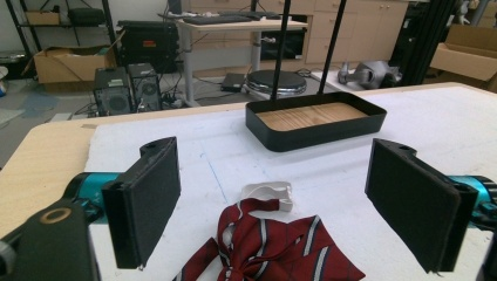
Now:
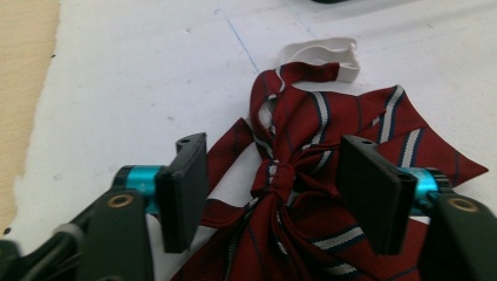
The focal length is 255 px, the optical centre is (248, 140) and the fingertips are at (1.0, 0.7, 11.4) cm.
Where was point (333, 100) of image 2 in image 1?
[271, 225]
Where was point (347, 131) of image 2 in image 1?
[279, 248]
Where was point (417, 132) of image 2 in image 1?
[326, 249]
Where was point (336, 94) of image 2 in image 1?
[274, 221]
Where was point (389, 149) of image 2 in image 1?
[308, 260]
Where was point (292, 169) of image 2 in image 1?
[241, 273]
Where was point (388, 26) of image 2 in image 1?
[317, 170]
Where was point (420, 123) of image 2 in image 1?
[329, 242]
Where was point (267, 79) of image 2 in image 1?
[230, 211]
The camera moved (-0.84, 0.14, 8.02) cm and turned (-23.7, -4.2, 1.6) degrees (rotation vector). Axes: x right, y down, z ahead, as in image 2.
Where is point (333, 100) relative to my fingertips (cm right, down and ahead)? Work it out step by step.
Same point in image 1: (271, 225)
Lens distortion: small
With the camera's turn undone = (271, 225) rotated by (23.7, 4.2, -1.6) degrees = (290, 116)
Parallax in x = 290 − 333 = -43 px
Pixels from centre = 290 − 248 = 42 px
Depth = (focal length × move right − pixels from centre × move ahead) / parallax = (255 × (-0.84) − 42 × 8.02) / (-43) = (-214.2 − 336.84) / (-43) = -551.04 / (-43) = 12.8 cm
Right of the camera = (x − centre x) × depth / focal length = (333 − 248) × 12.8 / 255 = 4.3 cm
Down from the camera = (y − centre y) × depth / focal length = (100 − 140) × 12.8 / 255 = -2.0 cm
From the fingertips = (right, down, depth) − fingertips = (4.3, -2.0, 12.8) − (1.0, 0.7, 11.4) = (3.3, -2.7, 1.4) cm
Between the fingers? no
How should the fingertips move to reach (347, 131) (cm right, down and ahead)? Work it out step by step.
Same point in image 1: (279, 248)
Lens distortion: small
With the camera's turn undone = (279, 248) rotated by (23.7, 4.2, -1.6) degrees = (297, 136)
Parallax in x = 297 − 347 = -50 px
Pixels from centre = 297 − 248 = 49 px
Depth = (focal length × move right − pixels from centre × move ahead) / parallax = (255 × (-0.84) − 49 × 8.02) / (-50) = (-214.2 − 392.98) / (-50) = -607.18 / (-50) = 12.1 cm
Right of the camera = (x − centre x) × depth / focal length = (347 − 248) × 12.1 / 255 = 4.7 cm
Down from the camera = (y − centre y) × depth / focal length = (131 − 140) × 12.1 / 255 = -0.4 cm
From the fingertips = (right, down, depth) − fingertips = (4.7, -0.4, 12.1) − (1.0, 0.7, 11.4) = (3.7, -1.1, 0.7) cm
Between the fingers? maybe
